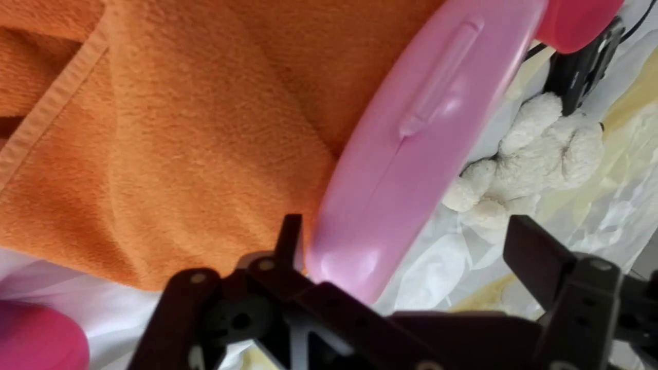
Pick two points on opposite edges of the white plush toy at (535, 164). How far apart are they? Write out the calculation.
Real span ≈ 16.9 cm
Opposite edges: (479, 226), (582, 113)
Span in pixels = sqrt((582 - 479)^2 + (226 - 113)^2) = 153 px
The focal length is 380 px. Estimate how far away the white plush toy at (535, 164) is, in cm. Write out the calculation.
Distance = focal length * real span / span in pixels = 380 * 16.9 / 153 = 42.0 cm
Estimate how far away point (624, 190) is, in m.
0.80
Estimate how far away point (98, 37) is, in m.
0.15
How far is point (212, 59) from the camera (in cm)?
11.6
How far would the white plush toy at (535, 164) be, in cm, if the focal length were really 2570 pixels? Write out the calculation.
Distance = focal length * real span / span in pixels = 2570 * 16.9 / 153 = 283.9 cm
